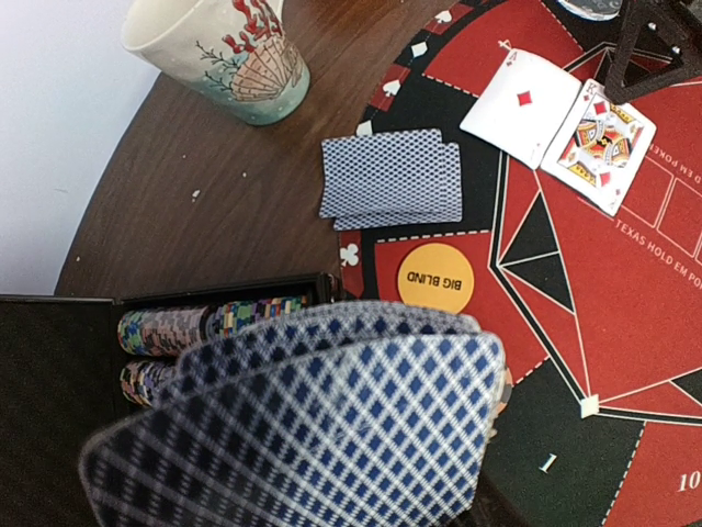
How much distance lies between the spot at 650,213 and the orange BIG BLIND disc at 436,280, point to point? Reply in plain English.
Around 15.7 centimetres.
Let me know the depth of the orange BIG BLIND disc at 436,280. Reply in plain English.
Estimated at 22.9 centimetres.
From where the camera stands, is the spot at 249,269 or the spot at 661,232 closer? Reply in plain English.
Should be the spot at 661,232.
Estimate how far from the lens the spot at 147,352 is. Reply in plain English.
It's 25.8 centimetres away.
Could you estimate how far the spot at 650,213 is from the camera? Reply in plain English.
Close to 19.2 centimetres.
